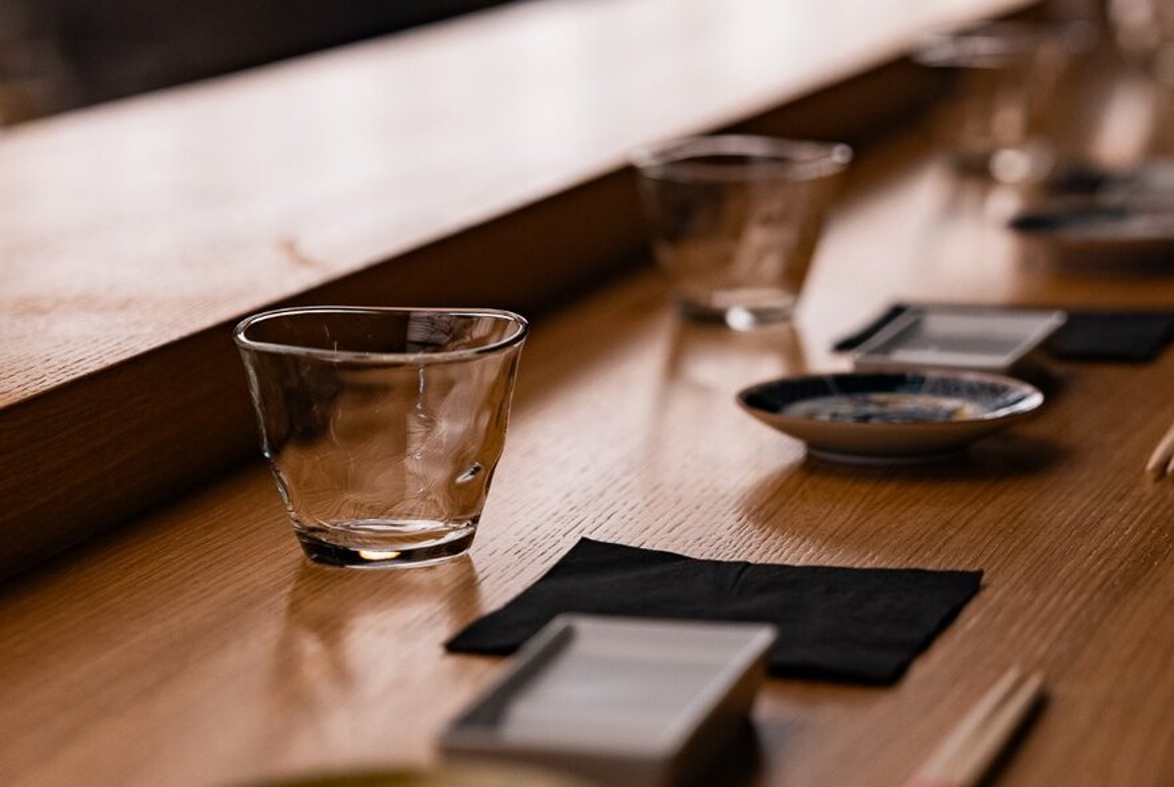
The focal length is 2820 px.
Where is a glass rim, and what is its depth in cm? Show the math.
Pixel: (379, 356)
Endpoints: (232, 335), (528, 332)
Size in the image = √((528 - 232)² + (335 - 332)²) = 296 px
True size ≈ 9.0 cm
Depth = focal length × true size / size in the image = 2820 × 9.0 / 296 = 85.7 cm
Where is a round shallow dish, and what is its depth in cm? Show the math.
Pixel: (890, 412)
Endpoints: (746, 410), (1042, 402)
Size in the image = √((1042 - 746)² + (410 - 402)²) = 296 px
True size ≈ 10.5 cm
Depth = focal length × true size / size in the image = 2820 × 10.5 / 296 = 100.0 cm
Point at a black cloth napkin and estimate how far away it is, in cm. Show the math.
Pixel: (746, 591)
Endpoints: (462, 631), (954, 615)
Size in the image = √((954 - 462)² + (631 - 615)²) = 492 px
True size ≈ 14.5 cm
Depth = focal length × true size / size in the image = 2820 × 14.5 / 492 = 83.1 cm
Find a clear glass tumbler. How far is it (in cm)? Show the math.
Pixel: (382, 424)
Endpoints: (334, 307), (438, 560)
Size in the image = √((438 - 334)² + (560 - 307)²) = 274 px
True size ≈ 8.3 cm
Depth = focal length × true size / size in the image = 2820 × 8.3 / 274 = 85.4 cm
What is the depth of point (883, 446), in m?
0.969
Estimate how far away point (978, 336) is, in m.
1.152
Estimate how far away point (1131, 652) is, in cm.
79.5
